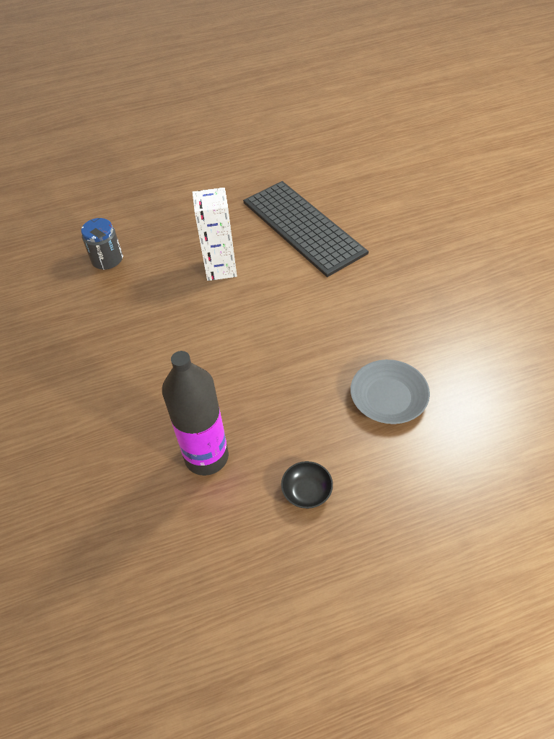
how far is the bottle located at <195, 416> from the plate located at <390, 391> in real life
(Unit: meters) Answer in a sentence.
Measured point to point, the plate located at <390, 391> and the bottle located at <195, 416> are 0.45 metres apart.
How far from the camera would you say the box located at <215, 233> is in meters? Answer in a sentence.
The box located at <215, 233> appears at a camera distance of 1.44 metres.
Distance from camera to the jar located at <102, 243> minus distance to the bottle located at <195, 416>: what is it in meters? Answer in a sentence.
With the bottle located at <195, 416> set to zero depth, the jar located at <102, 243> sits at 0.45 metres.
